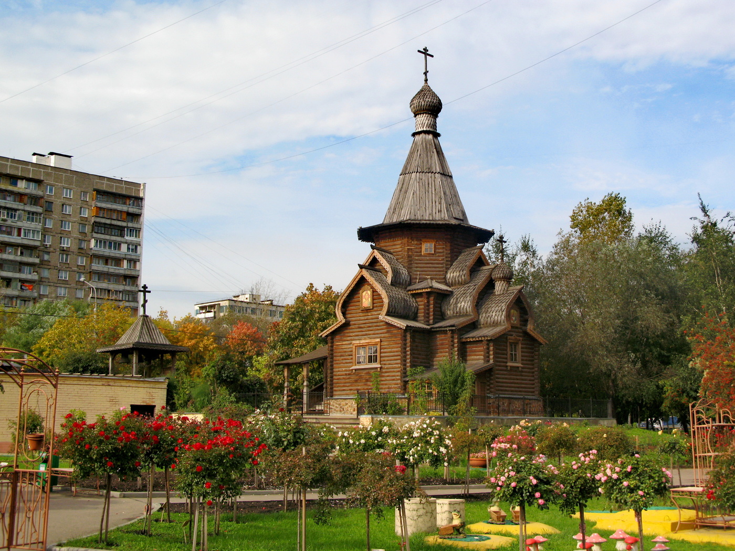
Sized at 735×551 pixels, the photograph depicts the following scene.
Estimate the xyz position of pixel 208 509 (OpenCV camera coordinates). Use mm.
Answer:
(-2749, 4035, 12539)

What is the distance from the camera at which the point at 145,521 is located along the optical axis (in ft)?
38.8

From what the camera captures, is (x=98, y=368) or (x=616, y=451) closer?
(x=616, y=451)

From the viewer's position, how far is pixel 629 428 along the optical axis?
1307 inches

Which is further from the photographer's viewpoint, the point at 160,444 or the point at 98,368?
the point at 98,368

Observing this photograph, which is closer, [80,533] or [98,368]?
[80,533]

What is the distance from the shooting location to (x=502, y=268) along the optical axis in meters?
31.8

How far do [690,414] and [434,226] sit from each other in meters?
20.2

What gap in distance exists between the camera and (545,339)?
38625 mm

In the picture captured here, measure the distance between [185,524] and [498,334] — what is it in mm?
20485

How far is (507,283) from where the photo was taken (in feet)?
105

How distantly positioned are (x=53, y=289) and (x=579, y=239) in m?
50.6

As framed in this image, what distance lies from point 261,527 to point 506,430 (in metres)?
11.5

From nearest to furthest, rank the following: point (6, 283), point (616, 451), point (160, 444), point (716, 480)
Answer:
point (716, 480) < point (160, 444) < point (616, 451) < point (6, 283)

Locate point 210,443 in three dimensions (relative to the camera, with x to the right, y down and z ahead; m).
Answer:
(-2.20, 2.36, 10.18)

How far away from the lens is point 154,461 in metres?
11.7

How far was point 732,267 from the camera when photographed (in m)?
33.8

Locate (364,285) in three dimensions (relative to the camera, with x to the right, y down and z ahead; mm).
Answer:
(-129, 434, 32438)

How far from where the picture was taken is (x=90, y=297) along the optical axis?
70625mm

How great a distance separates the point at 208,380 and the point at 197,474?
26.2 m

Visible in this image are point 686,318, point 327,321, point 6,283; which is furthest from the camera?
point 6,283

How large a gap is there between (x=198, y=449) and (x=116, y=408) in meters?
17.0

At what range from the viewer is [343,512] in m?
14.3
